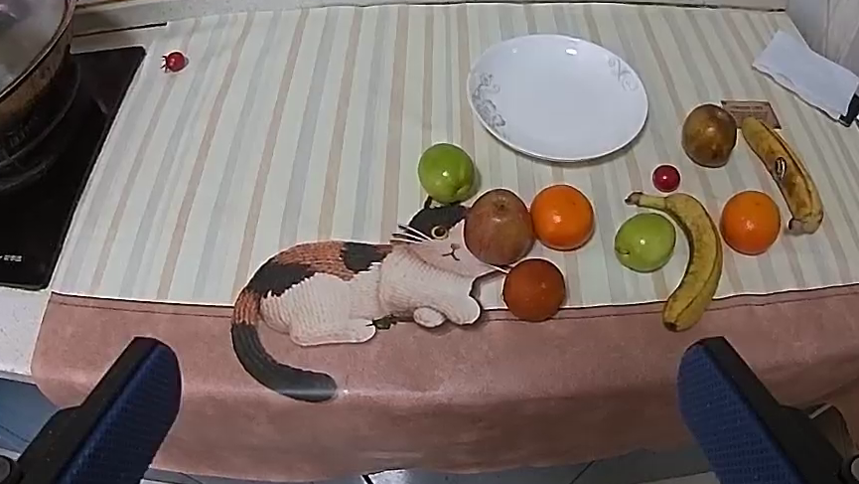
Can you estimate how wide the white oval plate actually is?
=> 20.4 centimetres
What's the distance from my viewpoint to the big orange at column 562, row 217?
=> 54.0 centimetres
How far should the jaws open to grab the big orange at column 562, row 217?
=> 5.7 centimetres
What width must the gripper clear to close on the brown apple at column 497, row 222?
=> 6.1 centimetres
Tell me the distance between the white oval plate at column 551, row 95 and the brown apple at column 497, row 222.
=> 22.9 centimetres
Depth estimate for the green apple at column 645, row 240, please.
=> 51.7 centimetres
